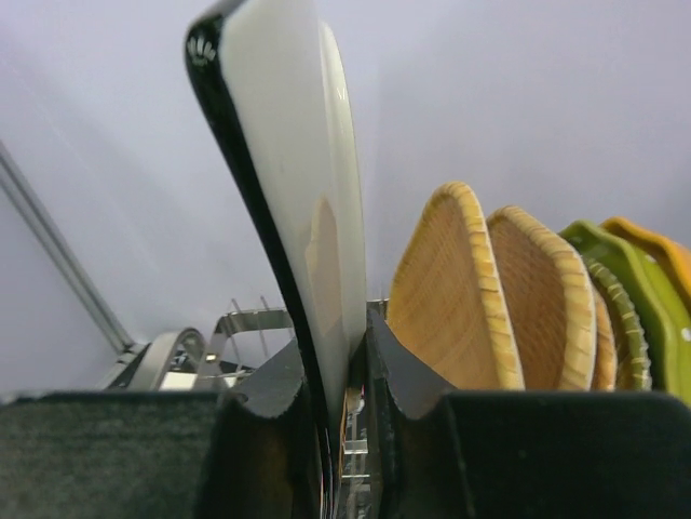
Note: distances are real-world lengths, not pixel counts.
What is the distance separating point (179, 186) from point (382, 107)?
0.33 metres

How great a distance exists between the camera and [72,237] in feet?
2.60

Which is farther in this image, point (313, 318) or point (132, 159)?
point (132, 159)

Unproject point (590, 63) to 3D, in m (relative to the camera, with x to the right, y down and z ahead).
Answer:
(0.198, -0.165, 0.345)

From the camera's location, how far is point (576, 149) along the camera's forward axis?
15.33 inches

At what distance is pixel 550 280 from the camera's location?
0.696 ft

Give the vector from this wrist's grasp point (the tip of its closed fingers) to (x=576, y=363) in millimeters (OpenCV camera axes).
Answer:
(91, 20, 16)

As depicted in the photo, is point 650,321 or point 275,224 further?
point 650,321

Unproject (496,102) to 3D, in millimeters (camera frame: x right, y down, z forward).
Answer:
(135, -149, 388)

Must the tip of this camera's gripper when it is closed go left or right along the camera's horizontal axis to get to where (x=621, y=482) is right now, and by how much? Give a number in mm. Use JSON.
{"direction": "right", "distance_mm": 21}

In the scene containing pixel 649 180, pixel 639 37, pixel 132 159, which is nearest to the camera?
pixel 639 37

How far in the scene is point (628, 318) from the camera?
0.731 feet

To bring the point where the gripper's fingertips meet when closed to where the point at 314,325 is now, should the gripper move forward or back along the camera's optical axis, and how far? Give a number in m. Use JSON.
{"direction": "back", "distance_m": 0.070}

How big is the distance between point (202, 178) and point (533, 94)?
1.386ft

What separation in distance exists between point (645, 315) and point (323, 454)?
199mm

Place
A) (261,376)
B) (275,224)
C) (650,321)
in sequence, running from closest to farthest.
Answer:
(275,224) < (261,376) < (650,321)

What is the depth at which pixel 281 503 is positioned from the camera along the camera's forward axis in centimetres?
6.2

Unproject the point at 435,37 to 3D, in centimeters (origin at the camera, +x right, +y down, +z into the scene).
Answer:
(7.6, -20.1, 37.3)

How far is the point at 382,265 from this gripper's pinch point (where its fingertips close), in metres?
0.41

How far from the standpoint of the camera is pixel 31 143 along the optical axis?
26.16 inches

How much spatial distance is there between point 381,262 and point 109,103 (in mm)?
419

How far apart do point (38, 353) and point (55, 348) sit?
3.3cm

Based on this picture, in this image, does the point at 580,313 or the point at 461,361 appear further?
the point at 461,361

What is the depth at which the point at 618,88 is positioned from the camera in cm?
34.8

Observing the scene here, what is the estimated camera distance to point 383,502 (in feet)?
0.23

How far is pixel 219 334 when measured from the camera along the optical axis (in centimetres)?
42.0

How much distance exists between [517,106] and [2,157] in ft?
2.62
